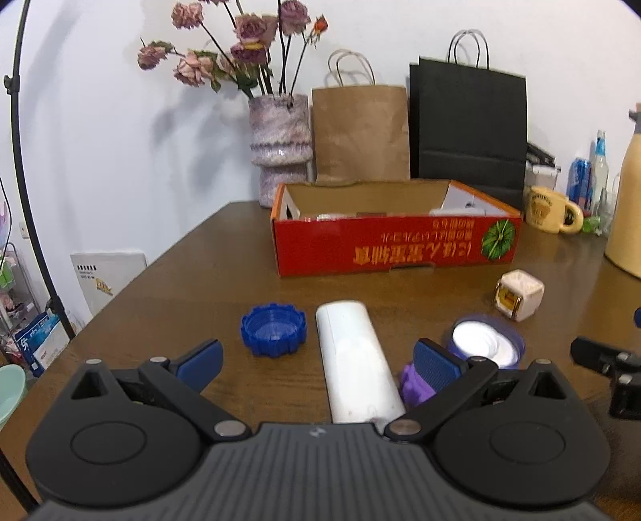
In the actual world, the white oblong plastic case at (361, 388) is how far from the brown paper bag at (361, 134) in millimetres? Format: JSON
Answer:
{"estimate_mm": 538}
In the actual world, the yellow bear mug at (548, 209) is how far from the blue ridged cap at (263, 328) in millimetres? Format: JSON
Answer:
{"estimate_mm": 585}
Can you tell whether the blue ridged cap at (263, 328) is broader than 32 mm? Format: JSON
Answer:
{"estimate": true}
